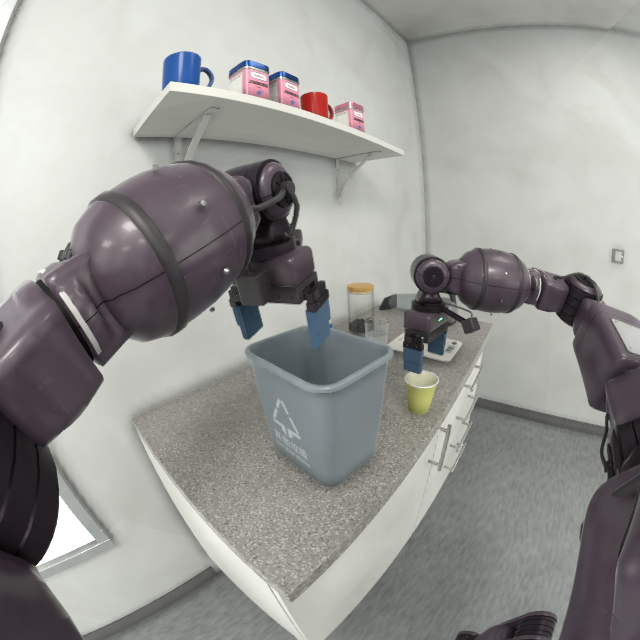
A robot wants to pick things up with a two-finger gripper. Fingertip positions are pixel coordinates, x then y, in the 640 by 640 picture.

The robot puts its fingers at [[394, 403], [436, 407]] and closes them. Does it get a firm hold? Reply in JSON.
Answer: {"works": false, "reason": "misses"}

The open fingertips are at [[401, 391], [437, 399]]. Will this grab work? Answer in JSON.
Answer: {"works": true}

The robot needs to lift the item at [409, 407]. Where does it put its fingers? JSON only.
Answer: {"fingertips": [[399, 394], [439, 398]]}

